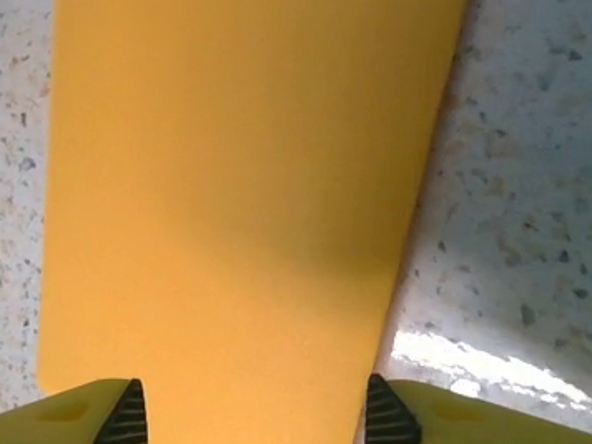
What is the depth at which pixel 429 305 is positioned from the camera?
0.378ft

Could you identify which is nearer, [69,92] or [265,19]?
[265,19]

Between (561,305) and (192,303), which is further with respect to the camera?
(192,303)

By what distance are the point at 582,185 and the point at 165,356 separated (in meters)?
0.099

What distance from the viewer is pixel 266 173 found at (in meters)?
0.125

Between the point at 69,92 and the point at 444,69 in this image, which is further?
the point at 69,92

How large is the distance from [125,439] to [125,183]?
7.6cm

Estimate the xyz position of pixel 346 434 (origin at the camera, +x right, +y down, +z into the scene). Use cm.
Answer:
(1.0, 4.1, 13.1)

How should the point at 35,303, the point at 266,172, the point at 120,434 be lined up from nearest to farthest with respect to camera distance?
the point at 120,434
the point at 266,172
the point at 35,303

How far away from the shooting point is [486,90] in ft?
0.331

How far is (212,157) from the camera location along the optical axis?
132 mm

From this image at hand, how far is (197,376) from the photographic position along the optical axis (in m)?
0.149

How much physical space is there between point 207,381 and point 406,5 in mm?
91

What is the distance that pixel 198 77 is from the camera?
0.422ft

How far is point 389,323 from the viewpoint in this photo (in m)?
0.120

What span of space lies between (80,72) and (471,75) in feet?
0.300

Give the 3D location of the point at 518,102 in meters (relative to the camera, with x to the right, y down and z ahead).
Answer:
(0.033, -0.018, 0.099)

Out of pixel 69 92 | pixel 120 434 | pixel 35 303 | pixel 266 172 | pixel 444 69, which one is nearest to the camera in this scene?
pixel 120 434

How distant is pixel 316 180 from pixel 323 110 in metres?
0.013

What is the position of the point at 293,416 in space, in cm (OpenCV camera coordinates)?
(-0.1, 4.0, 13.7)

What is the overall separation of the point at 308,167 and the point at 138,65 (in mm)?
46

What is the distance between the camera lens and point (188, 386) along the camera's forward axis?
152mm

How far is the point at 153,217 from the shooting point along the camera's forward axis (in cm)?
14.5
